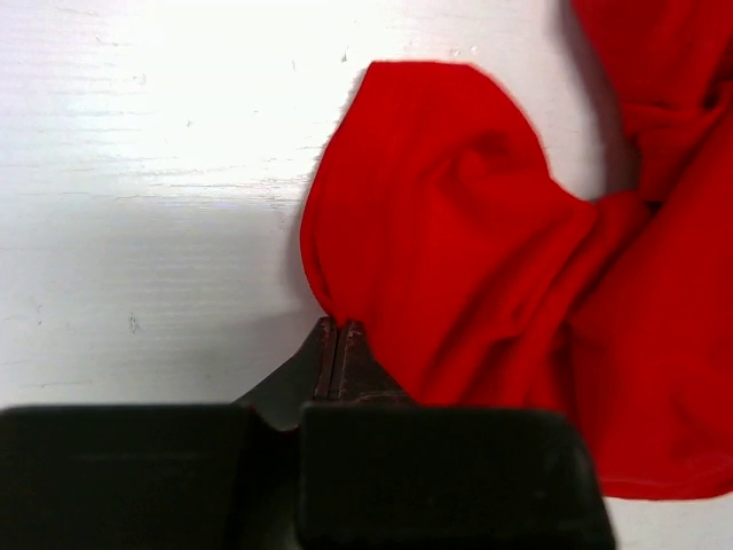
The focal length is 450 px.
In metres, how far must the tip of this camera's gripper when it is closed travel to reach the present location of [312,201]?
0.046

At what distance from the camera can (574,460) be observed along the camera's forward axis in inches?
1.27

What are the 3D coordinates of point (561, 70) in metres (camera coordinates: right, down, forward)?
(0.081, -0.083, 0.177)

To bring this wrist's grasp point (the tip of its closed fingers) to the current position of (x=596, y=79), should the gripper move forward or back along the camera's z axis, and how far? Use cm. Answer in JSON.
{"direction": "forward", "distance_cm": 3.2}

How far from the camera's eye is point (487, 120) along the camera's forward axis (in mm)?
166

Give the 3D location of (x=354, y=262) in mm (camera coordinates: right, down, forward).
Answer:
(-1, -6, 160)

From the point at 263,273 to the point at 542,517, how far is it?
145 millimetres

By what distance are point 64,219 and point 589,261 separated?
0.187 metres

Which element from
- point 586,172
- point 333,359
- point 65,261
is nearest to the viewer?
point 333,359

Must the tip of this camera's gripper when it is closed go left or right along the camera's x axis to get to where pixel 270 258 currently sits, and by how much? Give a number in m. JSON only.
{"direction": "left", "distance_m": 0.027}

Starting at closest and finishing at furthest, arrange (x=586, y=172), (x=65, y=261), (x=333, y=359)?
(x=333, y=359) < (x=65, y=261) < (x=586, y=172)

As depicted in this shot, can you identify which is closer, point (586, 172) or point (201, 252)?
point (201, 252)

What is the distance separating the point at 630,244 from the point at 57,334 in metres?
0.208

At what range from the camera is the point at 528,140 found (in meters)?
0.171

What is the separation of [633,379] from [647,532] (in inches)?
5.55

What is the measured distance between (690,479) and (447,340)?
11.8cm

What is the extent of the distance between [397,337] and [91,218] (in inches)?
4.45

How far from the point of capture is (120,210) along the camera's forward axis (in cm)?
15.1

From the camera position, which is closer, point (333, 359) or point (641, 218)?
point (333, 359)

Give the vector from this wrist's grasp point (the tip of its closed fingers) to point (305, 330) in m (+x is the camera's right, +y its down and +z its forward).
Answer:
(-0.015, 0.003, 0.024)

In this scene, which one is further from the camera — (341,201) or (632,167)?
(632,167)

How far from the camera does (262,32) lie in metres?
0.150

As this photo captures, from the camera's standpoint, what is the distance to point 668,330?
0.154 m

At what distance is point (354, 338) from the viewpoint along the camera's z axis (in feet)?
0.402

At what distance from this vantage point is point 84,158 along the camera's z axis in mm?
145

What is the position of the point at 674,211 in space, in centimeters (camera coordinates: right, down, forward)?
(10.7, -2.3, 15.1)

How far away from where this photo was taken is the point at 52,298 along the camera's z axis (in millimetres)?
151
